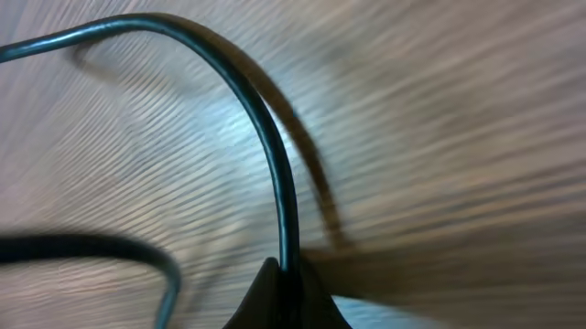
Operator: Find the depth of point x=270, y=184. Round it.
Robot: approximately 0.10 metres
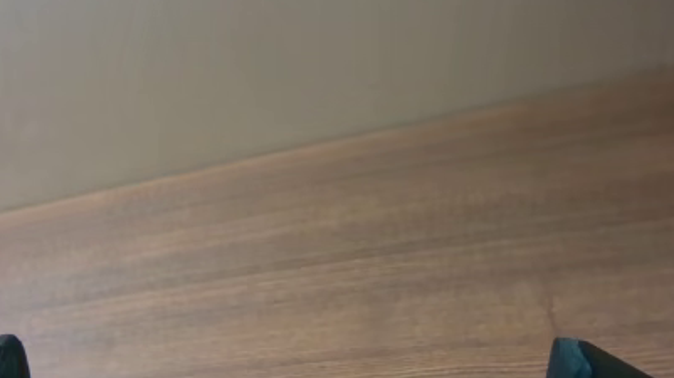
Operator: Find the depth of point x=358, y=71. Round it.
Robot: approximately 0.60 metres
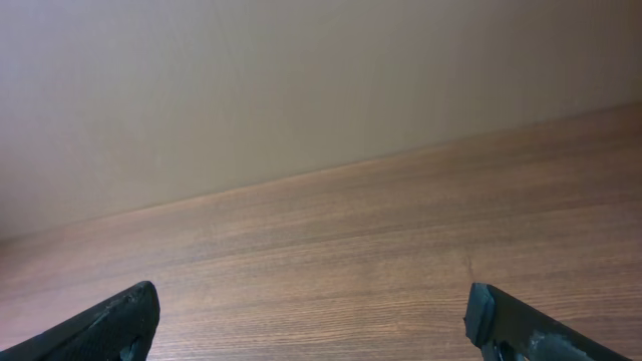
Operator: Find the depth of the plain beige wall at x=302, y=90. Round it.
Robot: approximately 0.58 metres
